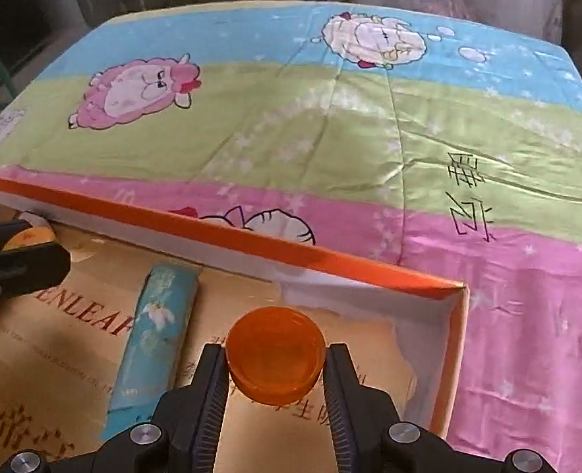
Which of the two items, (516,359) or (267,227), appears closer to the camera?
(516,359)

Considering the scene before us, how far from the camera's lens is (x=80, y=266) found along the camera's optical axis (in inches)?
7.55

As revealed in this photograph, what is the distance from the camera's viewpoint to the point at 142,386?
136mm

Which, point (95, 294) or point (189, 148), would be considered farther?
point (189, 148)

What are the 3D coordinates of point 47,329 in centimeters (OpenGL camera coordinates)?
(-11.8, -4.4, -16.9)

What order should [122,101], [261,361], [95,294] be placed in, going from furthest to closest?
[122,101]
[95,294]
[261,361]

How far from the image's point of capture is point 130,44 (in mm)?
363

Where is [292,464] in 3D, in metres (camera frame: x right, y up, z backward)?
(0.001, -0.080, -0.127)

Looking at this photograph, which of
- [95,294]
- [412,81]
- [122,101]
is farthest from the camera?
[122,101]

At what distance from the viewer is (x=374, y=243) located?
18.7 cm

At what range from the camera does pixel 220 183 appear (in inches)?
8.65

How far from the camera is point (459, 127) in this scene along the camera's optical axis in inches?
9.14

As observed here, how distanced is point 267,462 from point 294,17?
357 millimetres

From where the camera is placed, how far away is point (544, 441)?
12.3cm

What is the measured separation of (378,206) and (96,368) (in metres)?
0.153

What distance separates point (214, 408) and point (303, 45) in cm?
29.1

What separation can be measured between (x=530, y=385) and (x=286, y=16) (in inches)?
14.00

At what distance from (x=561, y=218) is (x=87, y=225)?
255mm

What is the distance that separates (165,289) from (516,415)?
154mm

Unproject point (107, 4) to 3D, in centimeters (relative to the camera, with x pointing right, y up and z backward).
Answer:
(-86.4, 112.2, -157.8)

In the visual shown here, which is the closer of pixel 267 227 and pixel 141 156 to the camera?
pixel 267 227

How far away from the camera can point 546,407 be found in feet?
0.430

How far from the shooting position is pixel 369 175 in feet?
0.700
